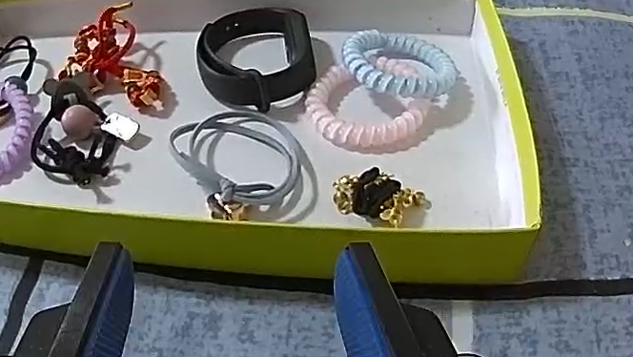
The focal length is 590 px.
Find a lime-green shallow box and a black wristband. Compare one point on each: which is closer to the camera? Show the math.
Lime-green shallow box: pixel (469, 157), depth ≈ 21.9 cm
Black wristband: pixel (235, 85), depth ≈ 25.1 cm
Comparison: 21.9 < 25.1
Answer: lime-green shallow box
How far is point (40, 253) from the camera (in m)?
0.215
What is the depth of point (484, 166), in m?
0.215
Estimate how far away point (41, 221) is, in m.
0.196
